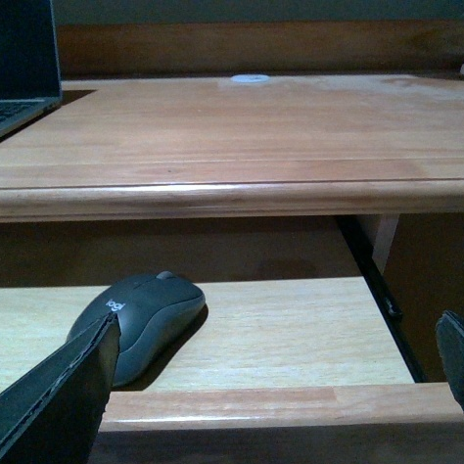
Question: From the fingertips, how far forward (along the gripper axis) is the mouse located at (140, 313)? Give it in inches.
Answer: 3.6 in

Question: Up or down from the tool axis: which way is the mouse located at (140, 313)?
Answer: down

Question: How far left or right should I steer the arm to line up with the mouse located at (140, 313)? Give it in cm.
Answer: left: 6.6 cm

